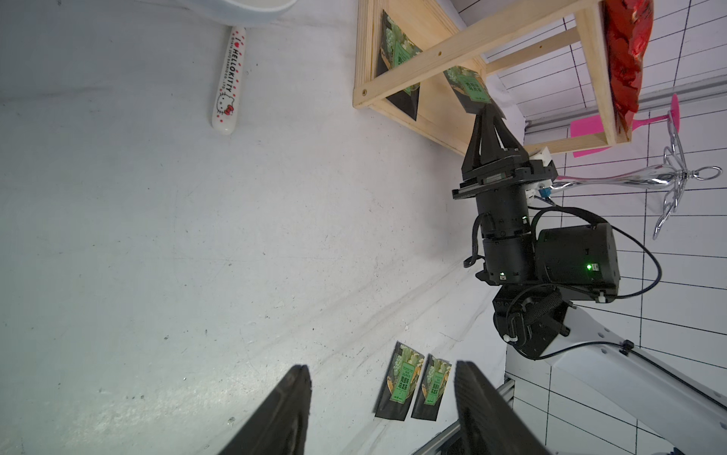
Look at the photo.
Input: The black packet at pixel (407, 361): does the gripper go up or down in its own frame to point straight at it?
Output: down
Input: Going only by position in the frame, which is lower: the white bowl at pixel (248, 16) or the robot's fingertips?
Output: the robot's fingertips
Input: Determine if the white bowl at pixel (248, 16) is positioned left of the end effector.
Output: yes
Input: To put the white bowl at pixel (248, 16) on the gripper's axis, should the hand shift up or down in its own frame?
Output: up
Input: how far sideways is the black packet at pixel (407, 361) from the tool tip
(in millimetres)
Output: right: 47
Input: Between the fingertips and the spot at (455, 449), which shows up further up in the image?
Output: the fingertips
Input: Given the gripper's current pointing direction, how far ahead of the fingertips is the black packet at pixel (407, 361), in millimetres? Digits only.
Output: 194
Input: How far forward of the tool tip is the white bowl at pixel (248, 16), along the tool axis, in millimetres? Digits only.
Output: 142
